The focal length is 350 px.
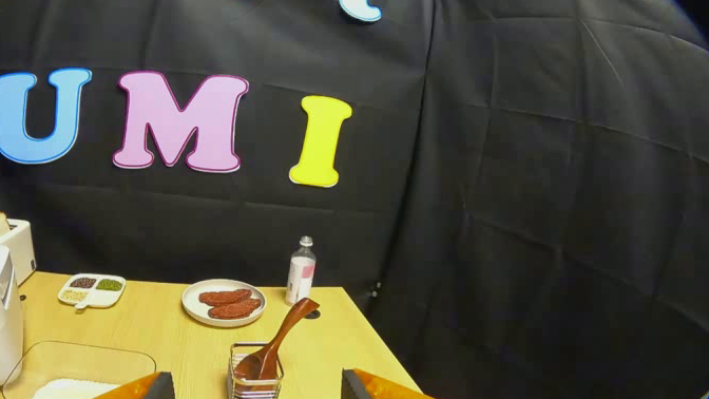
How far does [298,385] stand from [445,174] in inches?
31.34

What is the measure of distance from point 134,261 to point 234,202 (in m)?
0.358

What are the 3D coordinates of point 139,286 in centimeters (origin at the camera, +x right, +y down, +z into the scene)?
(-52.7, 24.8, 69.4)

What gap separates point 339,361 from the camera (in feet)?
1.903

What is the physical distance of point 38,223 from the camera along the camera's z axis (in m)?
0.640

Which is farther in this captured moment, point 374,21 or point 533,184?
point 374,21

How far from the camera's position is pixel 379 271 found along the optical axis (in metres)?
1.165

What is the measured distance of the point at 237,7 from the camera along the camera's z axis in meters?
0.787

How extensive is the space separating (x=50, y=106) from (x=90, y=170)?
25.4 centimetres

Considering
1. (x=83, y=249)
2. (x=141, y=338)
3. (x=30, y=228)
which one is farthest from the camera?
(x=83, y=249)

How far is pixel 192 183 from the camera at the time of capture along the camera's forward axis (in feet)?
2.740

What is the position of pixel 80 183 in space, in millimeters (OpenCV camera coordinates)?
(-722, -68, 689)

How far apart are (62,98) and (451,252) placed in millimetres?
1224

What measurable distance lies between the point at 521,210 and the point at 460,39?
0.655 meters

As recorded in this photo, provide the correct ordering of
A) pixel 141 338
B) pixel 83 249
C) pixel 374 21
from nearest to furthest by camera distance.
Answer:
pixel 141 338, pixel 83 249, pixel 374 21

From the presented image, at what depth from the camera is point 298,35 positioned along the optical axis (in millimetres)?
881

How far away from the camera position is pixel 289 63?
88.7cm

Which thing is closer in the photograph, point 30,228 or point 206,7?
point 30,228

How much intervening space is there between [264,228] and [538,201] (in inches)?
30.82

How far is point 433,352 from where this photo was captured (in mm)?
958

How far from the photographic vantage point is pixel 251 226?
93.1 centimetres

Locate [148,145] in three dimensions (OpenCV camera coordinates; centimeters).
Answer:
(-53.1, -17.6, 76.2)

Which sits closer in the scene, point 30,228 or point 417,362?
point 30,228
